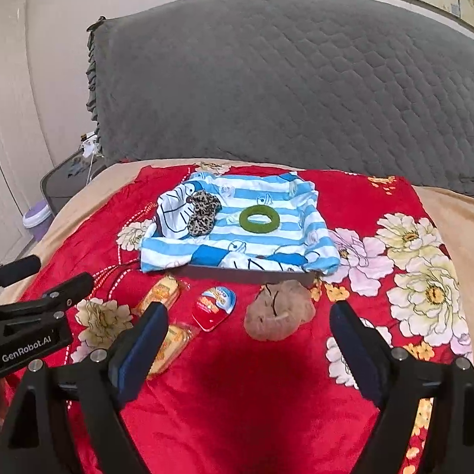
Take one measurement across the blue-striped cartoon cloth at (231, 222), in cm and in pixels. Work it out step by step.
Physical size ~ 32.1 cm
Endpoints: (153, 221), (326, 224)
Apparent size = sqrt((326 - 153)**2 + (224 - 221)**2) = 173 px
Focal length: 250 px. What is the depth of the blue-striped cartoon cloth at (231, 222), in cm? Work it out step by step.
Depth = focal length * physical size / apparent size = 250 * 32.1 / 173 = 46.4 cm
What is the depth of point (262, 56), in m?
0.57
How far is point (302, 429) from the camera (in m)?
0.22
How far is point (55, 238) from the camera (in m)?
0.47
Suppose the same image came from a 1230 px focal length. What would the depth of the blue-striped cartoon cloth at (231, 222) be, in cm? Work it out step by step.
Depth = focal length * physical size / apparent size = 1230 * 32.1 / 173 = 228.2 cm
